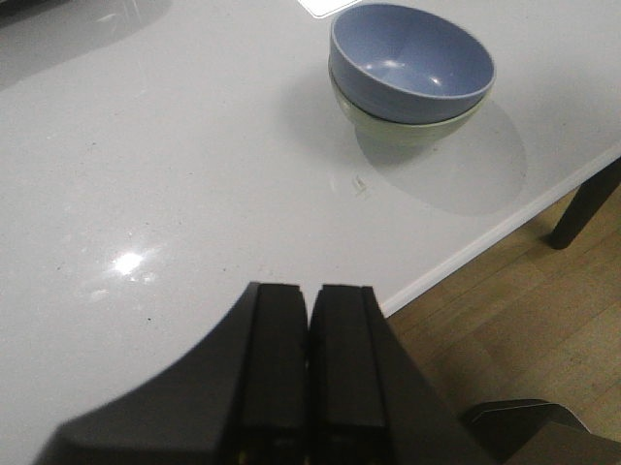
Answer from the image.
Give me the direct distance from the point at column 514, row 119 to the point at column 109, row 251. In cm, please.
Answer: 36.3 cm
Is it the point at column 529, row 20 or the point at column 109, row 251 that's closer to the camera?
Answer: The point at column 109, row 251
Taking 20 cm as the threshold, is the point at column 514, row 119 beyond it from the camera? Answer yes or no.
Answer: Yes
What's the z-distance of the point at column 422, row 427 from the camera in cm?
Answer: 6.9 cm
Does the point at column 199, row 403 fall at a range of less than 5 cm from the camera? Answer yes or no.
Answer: No
